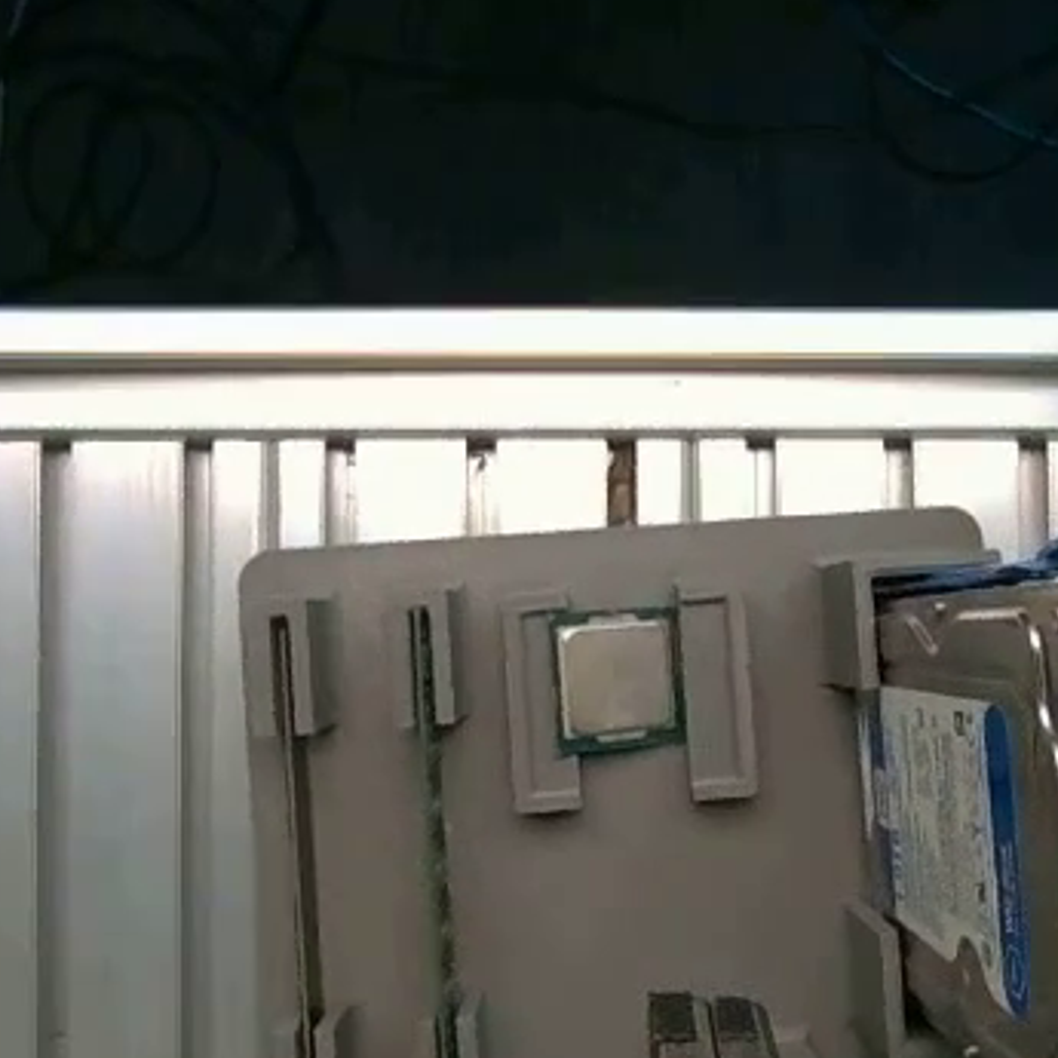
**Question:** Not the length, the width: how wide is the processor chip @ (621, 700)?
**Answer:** approx. 1.3 in

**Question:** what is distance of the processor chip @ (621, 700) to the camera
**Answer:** approx. 12.8 in

